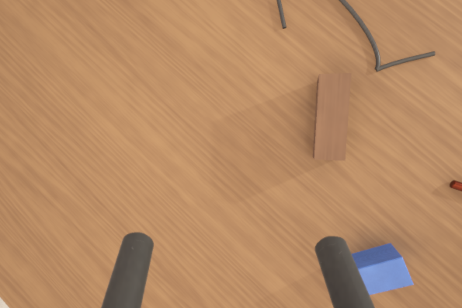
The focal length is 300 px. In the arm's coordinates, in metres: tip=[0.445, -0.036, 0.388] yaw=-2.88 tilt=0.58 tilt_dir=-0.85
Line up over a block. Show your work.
Block: pixel (382, 269)
Going straight down, the gripper lands at: (282, 166)
Error right in the picture ≈ 0.124 m
Error up in the picture ≈ -0.112 m
Picture right, in the arm's axes = (cos(yaw), sin(yaw)) = (cos(-2.88), sin(-2.88)) = (-0.966, -0.259)
Picture up, in the arm's axes = (-sin(yaw), cos(yaw)) = (0.259, -0.966)
Move = error right × picture right + error up × picture up = 0.124 × (-0.966, -0.259) + (-0.112) × (0.259, -0.966) = (-0.149, 0.076) m
Goal = tip + move = (0.445, -0.036) + (-0.149, 0.076) = (0.296, 0.040) m
Distance to move = √((-0.149)² + 0.076²) = 0.167 m
Lined up already (within 0.02 m)? 0.167 ≥ 0.02, so no
